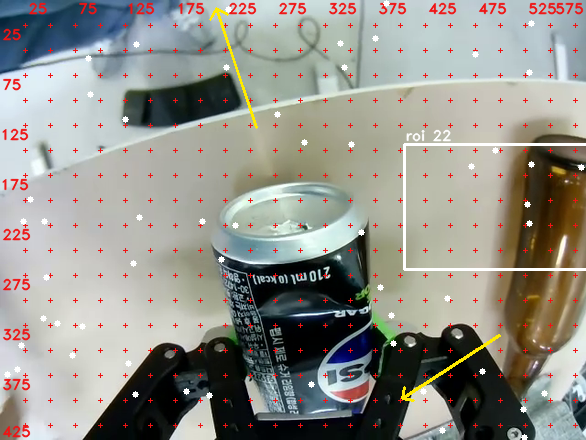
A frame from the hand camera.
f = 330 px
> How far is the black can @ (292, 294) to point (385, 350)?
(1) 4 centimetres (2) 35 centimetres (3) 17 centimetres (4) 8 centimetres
1
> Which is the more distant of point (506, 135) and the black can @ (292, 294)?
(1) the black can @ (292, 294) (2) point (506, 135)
2
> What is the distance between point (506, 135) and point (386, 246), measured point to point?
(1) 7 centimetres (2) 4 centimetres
1
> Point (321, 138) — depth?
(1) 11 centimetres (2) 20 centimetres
1
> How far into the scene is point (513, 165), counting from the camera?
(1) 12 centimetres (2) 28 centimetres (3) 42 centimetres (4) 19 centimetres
1
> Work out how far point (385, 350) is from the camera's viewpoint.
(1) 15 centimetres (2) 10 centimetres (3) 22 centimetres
2
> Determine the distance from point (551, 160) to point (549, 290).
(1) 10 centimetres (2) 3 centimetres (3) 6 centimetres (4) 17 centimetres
3
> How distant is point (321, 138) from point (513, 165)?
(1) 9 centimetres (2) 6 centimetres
1
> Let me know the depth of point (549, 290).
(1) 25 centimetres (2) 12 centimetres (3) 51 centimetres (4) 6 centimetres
2
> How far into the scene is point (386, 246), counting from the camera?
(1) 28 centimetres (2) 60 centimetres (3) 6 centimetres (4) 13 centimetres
4
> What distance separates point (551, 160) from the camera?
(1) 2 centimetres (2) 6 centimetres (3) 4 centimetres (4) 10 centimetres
4
